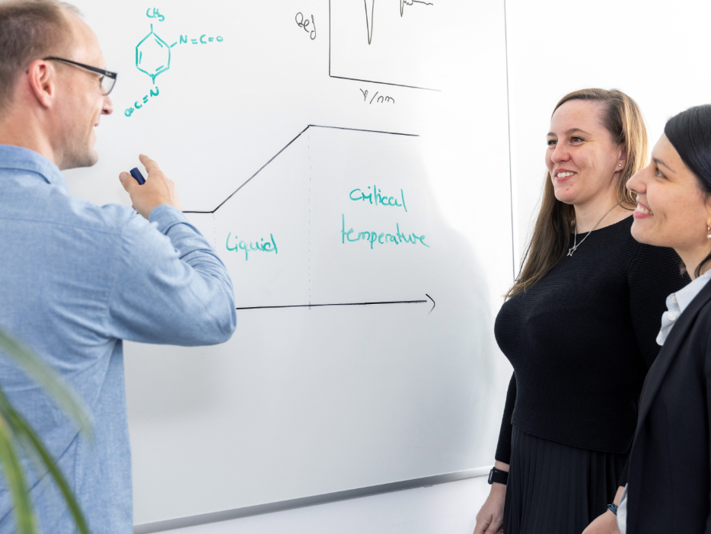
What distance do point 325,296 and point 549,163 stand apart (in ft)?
1.94

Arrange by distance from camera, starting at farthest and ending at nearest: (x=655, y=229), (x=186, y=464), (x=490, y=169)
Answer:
1. (x=490, y=169)
2. (x=186, y=464)
3. (x=655, y=229)

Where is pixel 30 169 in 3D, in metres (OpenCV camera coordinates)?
(-0.42, -0.13, 0.79)

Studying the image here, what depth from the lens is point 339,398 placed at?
1420mm

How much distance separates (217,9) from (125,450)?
0.87 m

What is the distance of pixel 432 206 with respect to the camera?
153cm

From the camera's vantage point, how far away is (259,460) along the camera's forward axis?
135 cm

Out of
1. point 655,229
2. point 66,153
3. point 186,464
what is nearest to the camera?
point 66,153

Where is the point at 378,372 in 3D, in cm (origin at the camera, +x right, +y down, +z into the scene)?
(5, 24, 147)

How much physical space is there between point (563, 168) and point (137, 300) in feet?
3.25

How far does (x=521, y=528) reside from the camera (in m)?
1.35

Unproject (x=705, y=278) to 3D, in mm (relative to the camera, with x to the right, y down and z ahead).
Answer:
(540, 16, 1018)

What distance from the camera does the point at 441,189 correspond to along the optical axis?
1544 mm

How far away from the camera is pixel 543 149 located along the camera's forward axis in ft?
5.61

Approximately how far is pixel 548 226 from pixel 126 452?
103 centimetres

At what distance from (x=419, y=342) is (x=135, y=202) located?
2.49 feet

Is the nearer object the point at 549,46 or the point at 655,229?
the point at 655,229

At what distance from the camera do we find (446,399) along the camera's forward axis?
5.15ft

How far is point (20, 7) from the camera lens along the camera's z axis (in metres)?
0.80

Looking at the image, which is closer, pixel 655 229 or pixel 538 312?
pixel 655 229

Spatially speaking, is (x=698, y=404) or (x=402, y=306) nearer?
(x=698, y=404)

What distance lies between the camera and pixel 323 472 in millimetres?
1418

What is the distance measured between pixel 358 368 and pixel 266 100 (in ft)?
2.05
